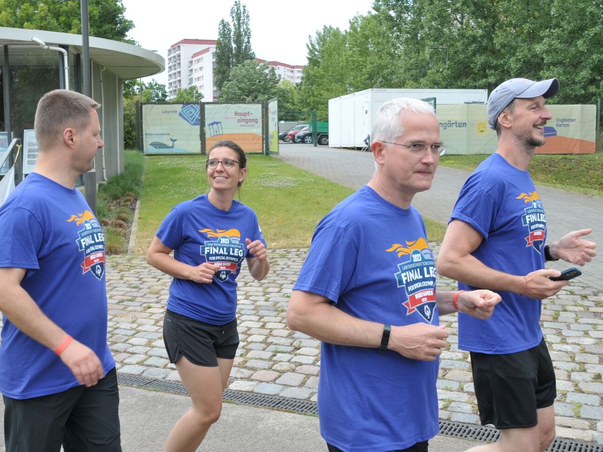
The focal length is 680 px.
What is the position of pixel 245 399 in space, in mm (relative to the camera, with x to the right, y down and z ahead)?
(-424, 1325, 5175)

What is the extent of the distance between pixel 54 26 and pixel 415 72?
2206cm

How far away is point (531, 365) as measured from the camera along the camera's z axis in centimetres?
311

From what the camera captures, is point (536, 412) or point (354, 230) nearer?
point (354, 230)

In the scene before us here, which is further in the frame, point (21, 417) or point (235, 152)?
point (235, 152)

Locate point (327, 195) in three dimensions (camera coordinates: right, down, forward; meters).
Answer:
(0.65, -0.76, 16.90)

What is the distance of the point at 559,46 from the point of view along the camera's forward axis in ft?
102

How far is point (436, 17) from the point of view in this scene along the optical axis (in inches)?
1542

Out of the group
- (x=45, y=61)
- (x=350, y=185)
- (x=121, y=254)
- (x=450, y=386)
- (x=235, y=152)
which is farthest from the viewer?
(x=350, y=185)

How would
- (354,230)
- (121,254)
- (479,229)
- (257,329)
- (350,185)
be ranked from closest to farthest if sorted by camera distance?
1. (354,230)
2. (479,229)
3. (257,329)
4. (121,254)
5. (350,185)

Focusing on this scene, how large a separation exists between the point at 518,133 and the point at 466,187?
375 mm

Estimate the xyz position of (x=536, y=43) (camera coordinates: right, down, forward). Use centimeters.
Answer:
(1180, -920, 3457)

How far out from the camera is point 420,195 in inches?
693

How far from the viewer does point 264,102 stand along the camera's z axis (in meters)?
29.3

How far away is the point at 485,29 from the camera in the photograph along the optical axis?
3740 cm

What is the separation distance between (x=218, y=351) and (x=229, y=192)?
35.5 inches

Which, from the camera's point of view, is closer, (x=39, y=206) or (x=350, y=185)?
(x=39, y=206)

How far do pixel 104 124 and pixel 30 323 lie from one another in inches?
684

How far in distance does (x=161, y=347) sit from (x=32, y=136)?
957 centimetres

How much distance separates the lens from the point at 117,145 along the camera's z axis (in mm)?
21742

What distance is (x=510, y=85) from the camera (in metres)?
3.31

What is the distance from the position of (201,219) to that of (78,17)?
144ft

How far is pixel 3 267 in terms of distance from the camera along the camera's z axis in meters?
2.54
